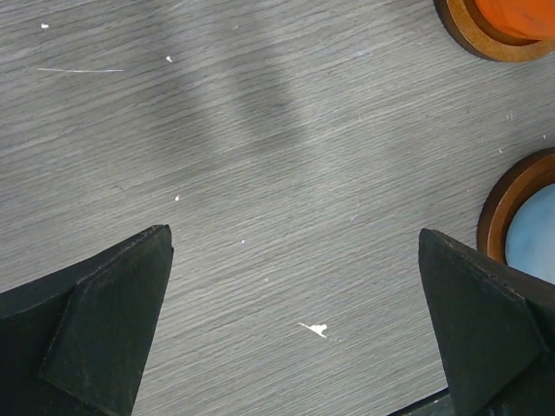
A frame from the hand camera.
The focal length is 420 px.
**How deep is the coaster @ x=554, y=165 relative to the fingertips, in the gripper's pointing direction (millimetres)?**
About 103 millimetres

**gripper to the coaster @ x=554, y=165: go left or go right?**
Right

